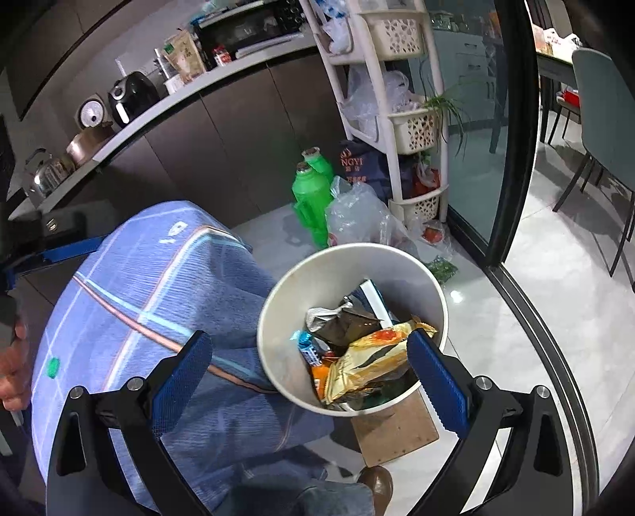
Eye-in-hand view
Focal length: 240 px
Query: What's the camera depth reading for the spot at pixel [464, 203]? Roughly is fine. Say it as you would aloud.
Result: Seventy-two centimetres.
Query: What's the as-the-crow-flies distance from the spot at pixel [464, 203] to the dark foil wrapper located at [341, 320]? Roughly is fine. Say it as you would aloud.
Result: Seventy-two centimetres.
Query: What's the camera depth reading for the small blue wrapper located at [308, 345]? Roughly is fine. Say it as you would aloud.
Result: Thirty-two centimetres.
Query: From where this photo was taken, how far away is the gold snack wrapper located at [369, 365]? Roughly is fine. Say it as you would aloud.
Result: Twenty-four centimetres.
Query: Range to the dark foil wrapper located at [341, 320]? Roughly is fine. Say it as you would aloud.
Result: Thirty centimetres.
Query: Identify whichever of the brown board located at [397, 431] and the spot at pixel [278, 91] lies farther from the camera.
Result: The spot at pixel [278, 91].
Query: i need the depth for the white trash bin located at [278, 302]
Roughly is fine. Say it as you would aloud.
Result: Twenty-nine centimetres.
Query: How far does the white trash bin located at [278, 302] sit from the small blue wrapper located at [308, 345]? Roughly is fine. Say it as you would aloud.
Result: Eight centimetres.
